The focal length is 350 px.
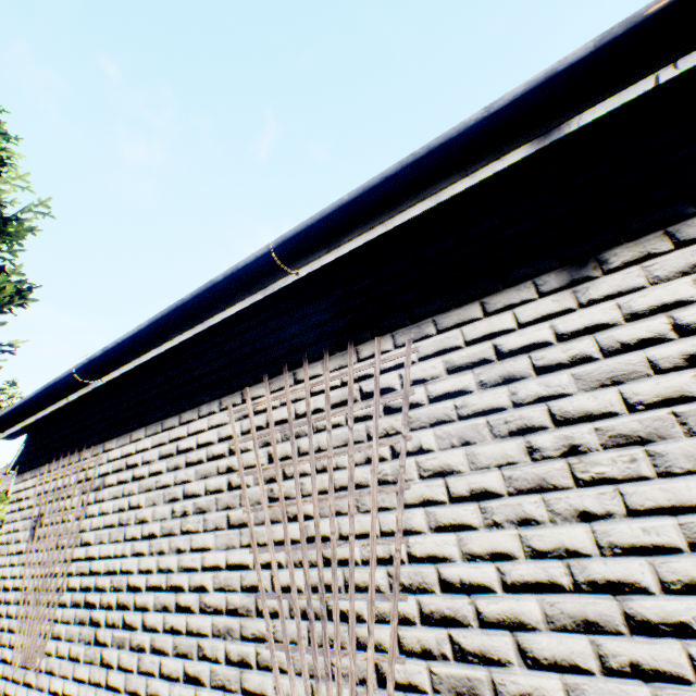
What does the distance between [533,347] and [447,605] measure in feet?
3.90

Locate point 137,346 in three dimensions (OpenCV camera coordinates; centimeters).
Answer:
(-180, -1, 298)

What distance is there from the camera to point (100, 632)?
2717 mm

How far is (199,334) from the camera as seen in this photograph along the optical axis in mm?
2939

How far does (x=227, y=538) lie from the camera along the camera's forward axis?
2.28m

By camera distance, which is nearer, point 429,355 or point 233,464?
point 429,355

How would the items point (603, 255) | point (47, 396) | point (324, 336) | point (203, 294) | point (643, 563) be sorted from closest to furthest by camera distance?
point (643, 563), point (603, 255), point (324, 336), point (203, 294), point (47, 396)

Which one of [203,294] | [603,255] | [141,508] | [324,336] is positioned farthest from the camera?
[141,508]

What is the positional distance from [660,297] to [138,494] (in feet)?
12.2

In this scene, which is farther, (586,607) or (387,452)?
(387,452)

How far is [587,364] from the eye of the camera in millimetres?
1462

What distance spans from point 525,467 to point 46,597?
4.48 m

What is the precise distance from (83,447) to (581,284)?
4730 mm

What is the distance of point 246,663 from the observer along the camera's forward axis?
194 cm

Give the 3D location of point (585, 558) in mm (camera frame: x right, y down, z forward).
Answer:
(881, 780, 1290)

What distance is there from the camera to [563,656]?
4.09ft

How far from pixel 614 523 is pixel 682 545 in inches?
7.1

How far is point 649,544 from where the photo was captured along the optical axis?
3.97 ft

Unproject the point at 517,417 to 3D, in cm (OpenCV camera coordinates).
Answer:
(75, 31, 155)

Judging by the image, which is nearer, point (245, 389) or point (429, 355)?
point (429, 355)

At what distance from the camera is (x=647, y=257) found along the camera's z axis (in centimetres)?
146

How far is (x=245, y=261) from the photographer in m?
2.32

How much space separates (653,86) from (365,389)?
74.6 inches
